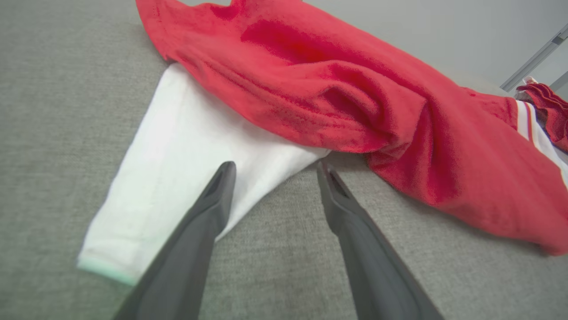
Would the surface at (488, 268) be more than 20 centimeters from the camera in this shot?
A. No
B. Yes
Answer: A
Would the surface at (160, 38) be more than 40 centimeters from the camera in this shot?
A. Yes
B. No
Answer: B
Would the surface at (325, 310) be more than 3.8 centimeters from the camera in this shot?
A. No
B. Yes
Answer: B
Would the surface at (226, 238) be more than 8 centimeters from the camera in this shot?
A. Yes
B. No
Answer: A
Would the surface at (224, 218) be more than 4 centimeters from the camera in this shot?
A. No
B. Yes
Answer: B
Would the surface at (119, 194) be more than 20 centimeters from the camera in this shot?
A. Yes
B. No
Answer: B
